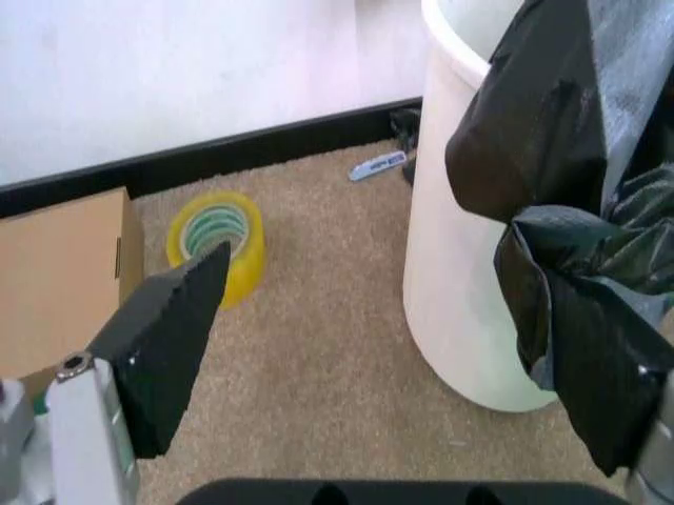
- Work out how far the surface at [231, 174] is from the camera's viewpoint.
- Approximately 0.557 m
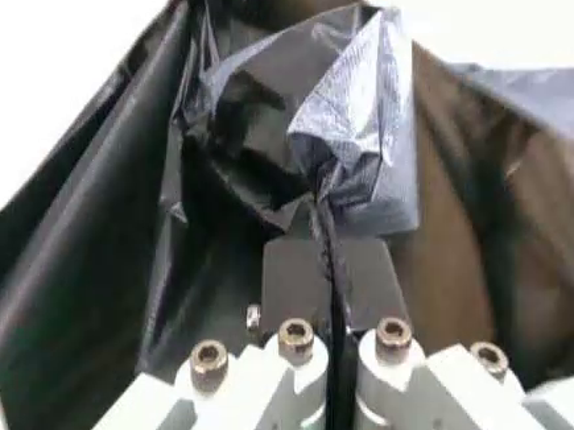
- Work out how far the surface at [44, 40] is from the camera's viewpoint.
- Approximately 0.182 m
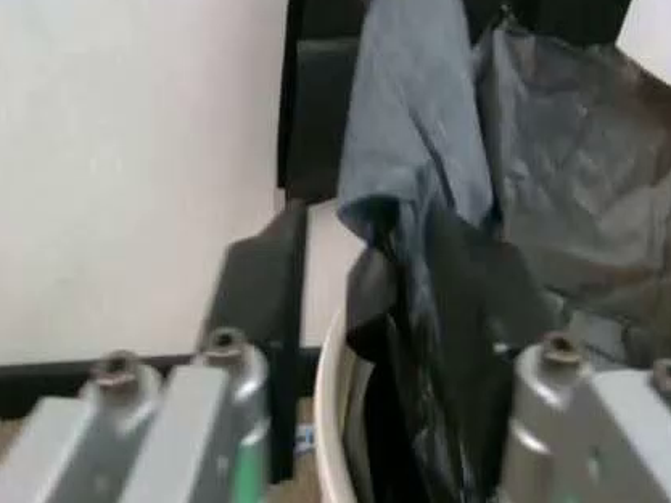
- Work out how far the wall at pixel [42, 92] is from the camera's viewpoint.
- Approximately 0.386 m
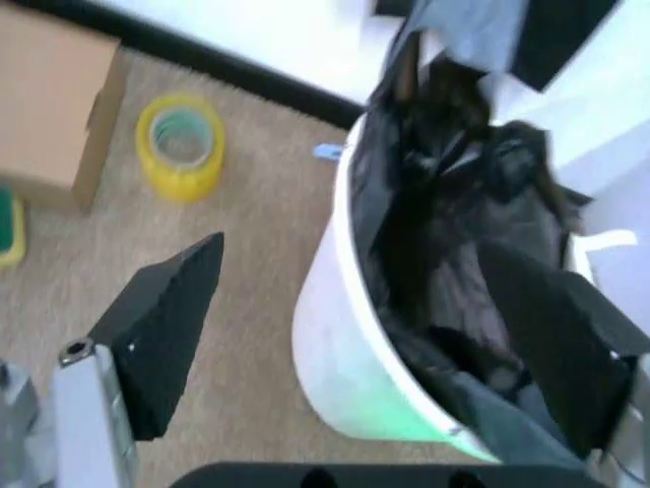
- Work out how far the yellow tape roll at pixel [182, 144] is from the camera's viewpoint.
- Approximately 0.523 m
